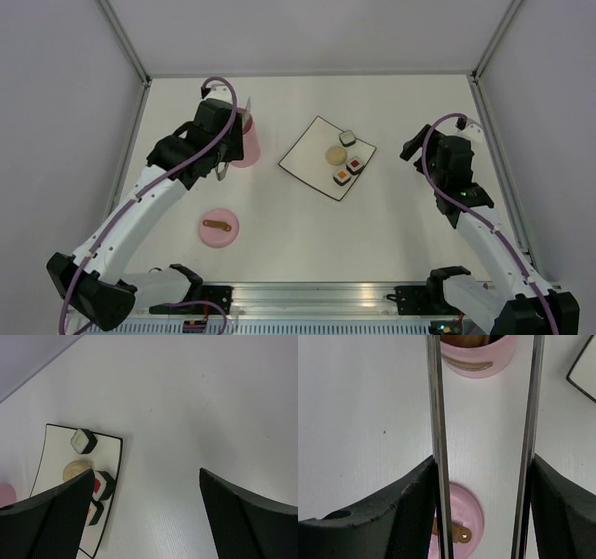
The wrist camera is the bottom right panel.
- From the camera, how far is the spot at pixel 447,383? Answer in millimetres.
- Roughly 381 mm.
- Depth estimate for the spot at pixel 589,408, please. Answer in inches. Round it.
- Roughly 14 in.
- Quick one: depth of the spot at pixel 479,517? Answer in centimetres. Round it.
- Roughly 38 cm.
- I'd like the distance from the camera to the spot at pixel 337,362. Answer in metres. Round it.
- Roughly 0.40 m.
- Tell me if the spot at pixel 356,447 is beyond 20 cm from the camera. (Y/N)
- Y.
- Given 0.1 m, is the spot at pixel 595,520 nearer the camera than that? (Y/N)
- Y.
